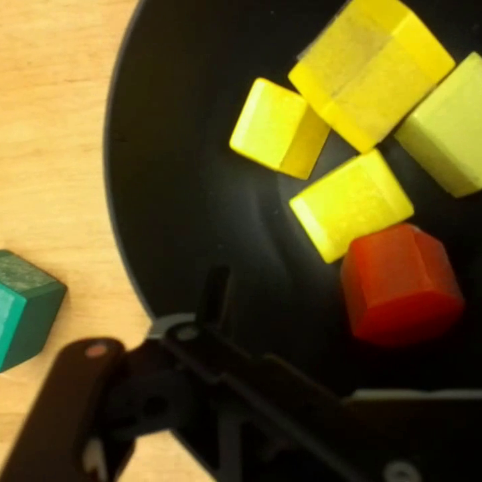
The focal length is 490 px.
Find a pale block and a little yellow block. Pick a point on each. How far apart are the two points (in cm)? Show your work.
Pale block: at (476, 126), depth ≈ 15.7 cm
Little yellow block: at (271, 126), depth ≈ 17.3 cm
Offset across the image ≈ 6.6 cm
Depth offset = 17.3 − 15.7 = 1.6 cm
Distance = √(offset across the image² + depth offset²) = √(6.6² + 1.6²) = 6.8 cm
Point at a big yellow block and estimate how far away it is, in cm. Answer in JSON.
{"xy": [371, 74], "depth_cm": 15.7}
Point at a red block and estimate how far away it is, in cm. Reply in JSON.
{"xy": [402, 288], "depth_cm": 15.0}
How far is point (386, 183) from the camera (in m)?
0.173
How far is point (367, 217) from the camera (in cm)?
17.7
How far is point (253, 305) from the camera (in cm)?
17.5
